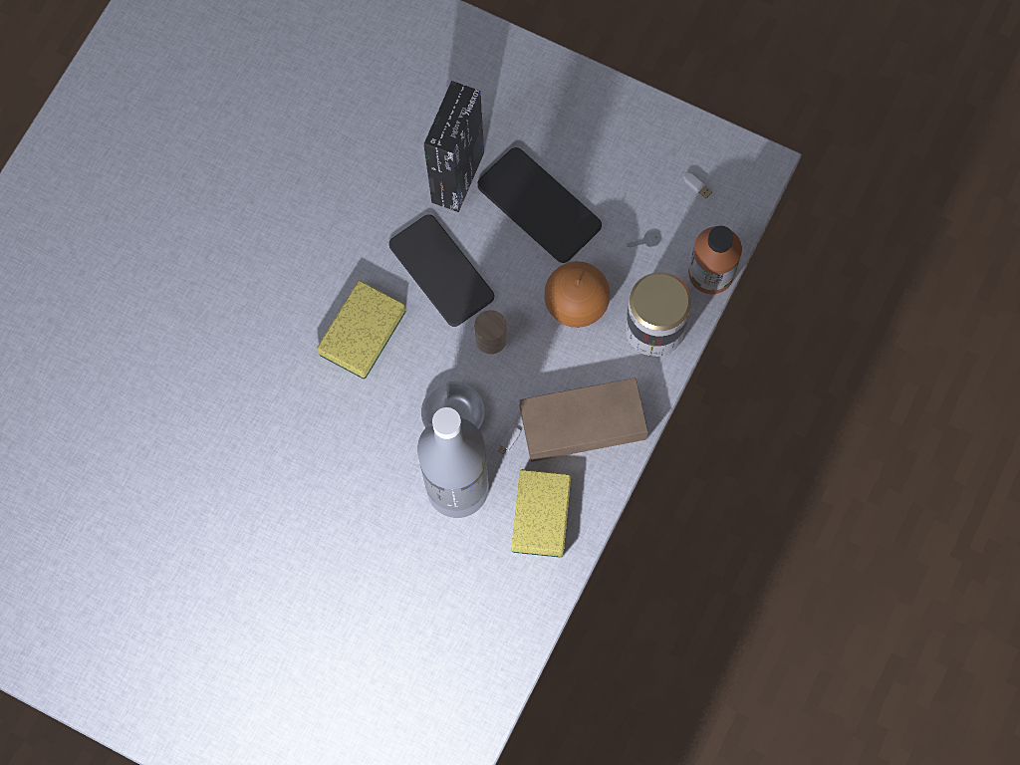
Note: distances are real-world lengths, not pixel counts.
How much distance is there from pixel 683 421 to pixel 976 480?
503 millimetres

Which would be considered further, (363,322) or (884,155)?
(884,155)

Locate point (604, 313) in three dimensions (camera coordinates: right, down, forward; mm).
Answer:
(116, -86, 2205)

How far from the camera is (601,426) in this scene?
2.158 metres

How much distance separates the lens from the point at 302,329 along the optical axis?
2.240 m

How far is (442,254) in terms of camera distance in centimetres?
225.8

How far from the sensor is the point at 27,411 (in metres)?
2.212

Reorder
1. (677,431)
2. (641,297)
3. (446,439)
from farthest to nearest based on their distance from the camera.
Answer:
(677,431)
(641,297)
(446,439)

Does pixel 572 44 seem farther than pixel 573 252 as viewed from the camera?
Yes

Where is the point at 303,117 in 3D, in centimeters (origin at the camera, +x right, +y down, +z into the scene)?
(-26.9, -34.6, 232.4)

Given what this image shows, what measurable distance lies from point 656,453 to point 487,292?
34.51 inches

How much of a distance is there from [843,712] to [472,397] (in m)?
1.060

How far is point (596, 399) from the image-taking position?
7.114ft

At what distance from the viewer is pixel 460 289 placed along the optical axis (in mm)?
2244

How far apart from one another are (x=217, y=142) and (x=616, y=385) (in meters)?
0.615

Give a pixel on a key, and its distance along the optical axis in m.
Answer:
(646, 240), 2.266 m

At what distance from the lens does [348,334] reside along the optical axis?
86.91 inches

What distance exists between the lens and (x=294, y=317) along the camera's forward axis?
88.36 inches
